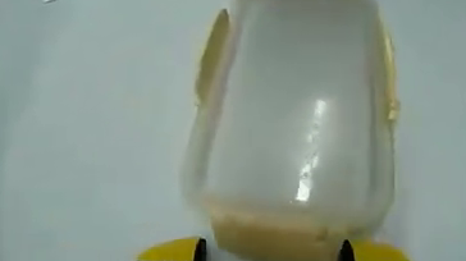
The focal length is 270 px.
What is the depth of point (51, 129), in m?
0.167
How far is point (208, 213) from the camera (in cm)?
13.3
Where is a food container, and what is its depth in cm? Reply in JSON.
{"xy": [288, 173], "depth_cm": 14.0}
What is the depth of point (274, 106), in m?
0.157
